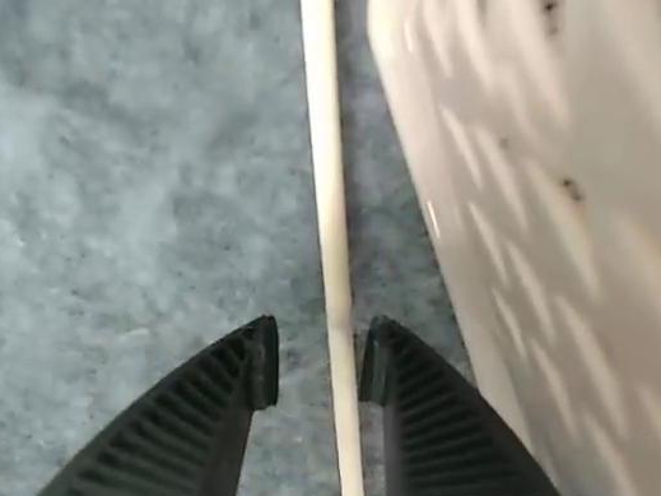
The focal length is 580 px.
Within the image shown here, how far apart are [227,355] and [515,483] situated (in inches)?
2.24

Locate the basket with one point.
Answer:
[548, 168]

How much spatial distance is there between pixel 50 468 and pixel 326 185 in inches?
4.03

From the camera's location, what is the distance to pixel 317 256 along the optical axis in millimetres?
133

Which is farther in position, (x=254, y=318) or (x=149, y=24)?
(x=254, y=318)

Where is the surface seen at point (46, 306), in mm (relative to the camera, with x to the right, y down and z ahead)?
(-65, 13, 131)

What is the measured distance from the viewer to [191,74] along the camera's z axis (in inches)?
4.46

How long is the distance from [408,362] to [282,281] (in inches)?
1.40

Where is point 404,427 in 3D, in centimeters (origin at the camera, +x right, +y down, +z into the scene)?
(1.2, 3.0, 9.7)

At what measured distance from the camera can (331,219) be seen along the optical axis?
13.0cm

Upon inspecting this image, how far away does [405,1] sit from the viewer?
115 millimetres

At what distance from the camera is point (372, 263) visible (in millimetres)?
137

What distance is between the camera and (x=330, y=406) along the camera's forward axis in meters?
0.149

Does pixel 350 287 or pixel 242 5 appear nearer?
pixel 242 5

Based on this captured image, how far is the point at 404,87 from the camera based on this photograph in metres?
0.122

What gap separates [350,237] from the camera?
13.4cm

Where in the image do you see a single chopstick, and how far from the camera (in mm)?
(325, 194), 128 mm

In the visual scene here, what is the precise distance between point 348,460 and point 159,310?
66 millimetres

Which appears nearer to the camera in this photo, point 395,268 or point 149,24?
point 149,24
